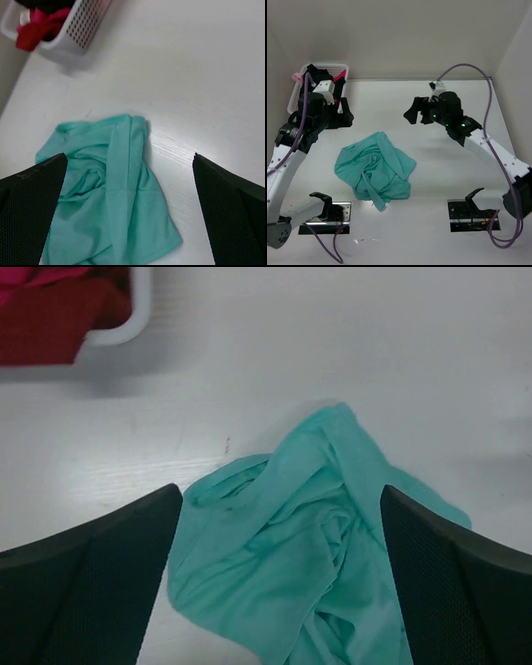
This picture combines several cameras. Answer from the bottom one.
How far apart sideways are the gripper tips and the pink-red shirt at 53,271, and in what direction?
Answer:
0.197 m to the left
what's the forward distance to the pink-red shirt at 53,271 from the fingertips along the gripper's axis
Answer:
0.222 m
